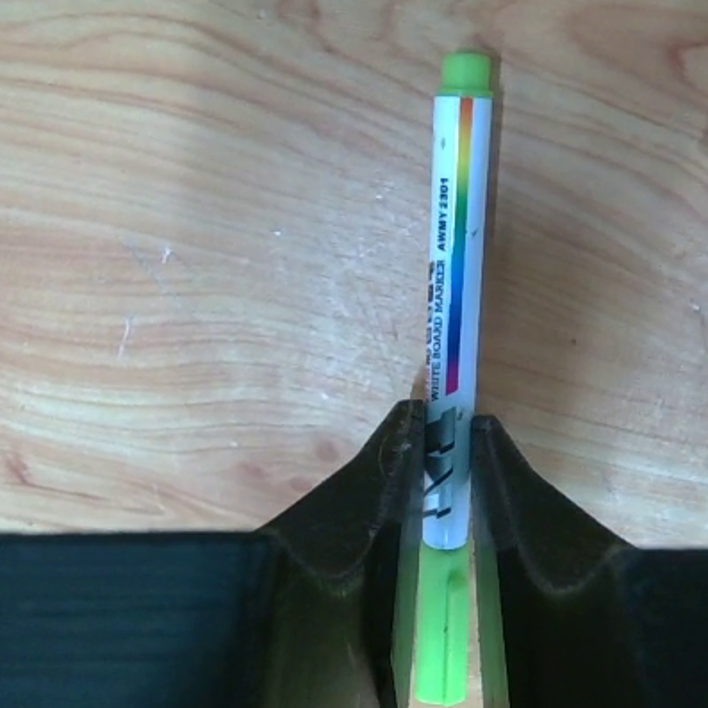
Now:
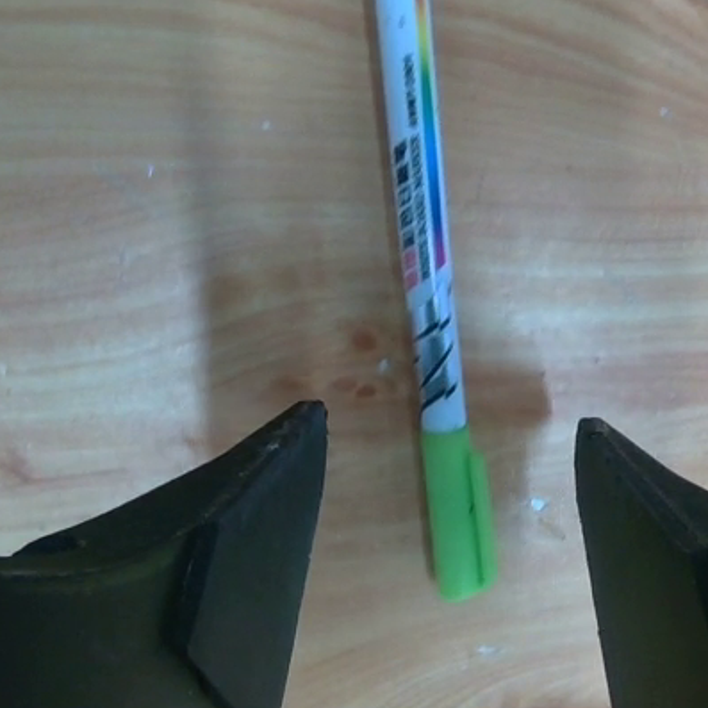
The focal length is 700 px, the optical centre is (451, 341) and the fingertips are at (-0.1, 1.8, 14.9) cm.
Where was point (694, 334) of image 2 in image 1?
[672, 540]
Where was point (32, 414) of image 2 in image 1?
[38, 431]
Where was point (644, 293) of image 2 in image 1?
[626, 485]
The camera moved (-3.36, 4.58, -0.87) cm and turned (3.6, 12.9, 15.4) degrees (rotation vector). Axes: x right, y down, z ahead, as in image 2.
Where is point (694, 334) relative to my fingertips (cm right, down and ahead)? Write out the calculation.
In image 1: (672, 540)
Lens distortion: small
With the camera's turn undone = (672, 540) rotated by (-3.6, -12.9, -15.4) degrees = (560, 533)
Disparity in y = 533 - 334 = 199 px
Pixels from centre = 533 - 341 = 192 px
Depth = (focal length * move down - pixels from centre * move ahead) / disparity = (700 * 4.58 - 192 * (-0.87)) / 199 = (3206 - (-167.04)) / 199 = 3373.04 / 199 = 16.9 cm
Right of the camera = (x - centre x) * depth / focal length = (694 - 451) * 16.9 / 700 = 5.9 cm
Down from the camera = (y - centre y) * depth / focal length = (334 - 341) * 16.9 / 700 = -0.2 cm
From the fingertips = (right, down, depth) - fingertips = (5.9, -0.2, 16.9) - (-0.1, 1.8, 14.9) = (6.0, -2.0, 2.0) cm
Would closing now pinch that exact spot? no
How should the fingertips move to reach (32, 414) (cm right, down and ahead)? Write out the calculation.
In image 1: (38, 431)
Lens distortion: small
With the camera's turn undone = (38, 431) rotated by (-3.6, -12.9, -15.4) degrees = (-163, 648)
Disparity in y = 648 - 414 = 234 px
Pixels from centre = 648 - 341 = 307 px
Depth = (focal length * move down - pixels from centre * move ahead) / disparity = (700 * 4.58 - 307 * (-0.87)) / 234 = (3206 - (-267.09)) / 234 = 3473.09 / 234 = 14.8 cm
Right of the camera = (x - centre x) * depth / focal length = (32 - 451) * 14.8 / 700 = -8.9 cm
Down from the camera = (y - centre y) * depth / focal length = (414 - 341) * 14.8 / 700 = 1.5 cm
From the fingertips = (right, down, depth) - fingertips = (-8.9, 1.5, 14.8) - (-0.1, 1.8, 14.9) = (-8.8, -0.3, -0.1) cm
Would closing now pinch that exact spot? no
